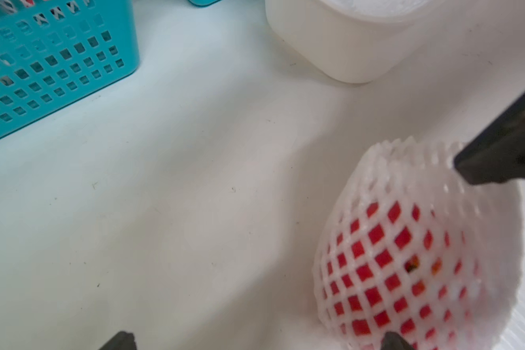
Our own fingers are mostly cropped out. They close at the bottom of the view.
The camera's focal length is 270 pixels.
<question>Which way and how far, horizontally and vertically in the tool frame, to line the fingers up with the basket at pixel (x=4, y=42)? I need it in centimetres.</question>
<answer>15.7 centimetres left, 9.3 centimetres up</answer>
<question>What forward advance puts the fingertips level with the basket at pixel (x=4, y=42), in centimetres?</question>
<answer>12.4 centimetres</answer>
